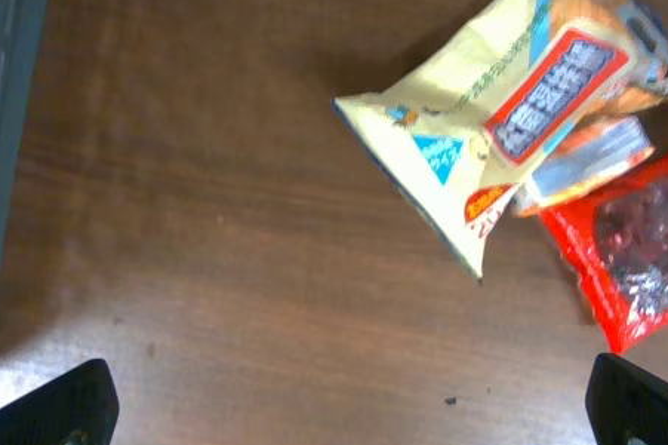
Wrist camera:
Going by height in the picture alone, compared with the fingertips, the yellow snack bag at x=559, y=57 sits higher.
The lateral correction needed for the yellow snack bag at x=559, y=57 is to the right.
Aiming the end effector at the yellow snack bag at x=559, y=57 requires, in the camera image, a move up.
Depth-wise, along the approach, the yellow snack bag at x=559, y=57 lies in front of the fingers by 22 cm.
